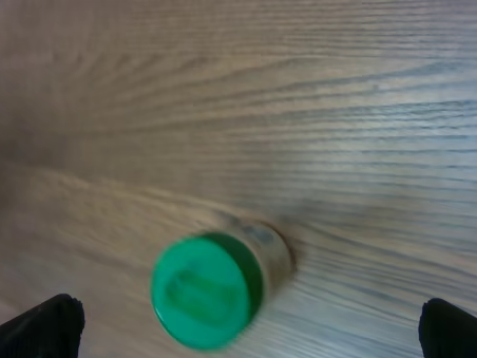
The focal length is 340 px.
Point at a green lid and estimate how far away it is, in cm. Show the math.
Pixel: (208, 276)
Opposite edges: (165, 329), (246, 247)
Apparent size = √((246 − 165)² + (329 − 247)²) = 115 px
Physical size ≈ 6.8 cm
Distance = focal length × physical size ÷ apparent size = 340 × 6.8 ÷ 115 = 20.1 cm
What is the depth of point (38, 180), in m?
0.367
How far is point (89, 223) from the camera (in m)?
0.340
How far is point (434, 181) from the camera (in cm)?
22.4
